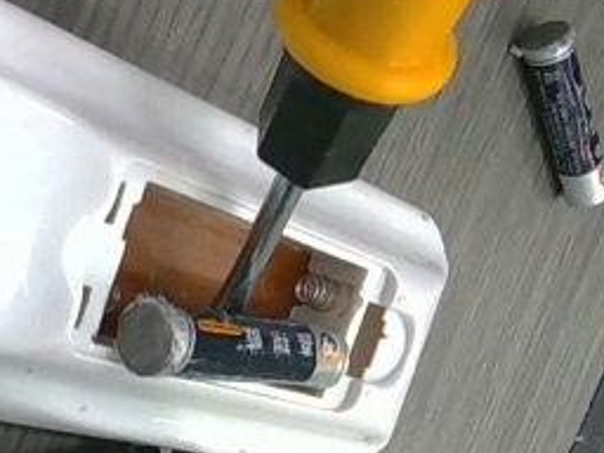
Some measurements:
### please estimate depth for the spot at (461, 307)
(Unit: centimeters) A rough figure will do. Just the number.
20

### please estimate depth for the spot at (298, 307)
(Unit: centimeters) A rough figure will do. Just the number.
14

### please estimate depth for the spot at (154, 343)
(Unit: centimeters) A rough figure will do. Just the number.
11

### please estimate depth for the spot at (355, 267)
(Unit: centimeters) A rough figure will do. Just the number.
15

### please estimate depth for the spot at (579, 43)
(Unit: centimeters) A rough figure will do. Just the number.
21

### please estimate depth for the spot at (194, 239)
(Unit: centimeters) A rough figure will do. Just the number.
13

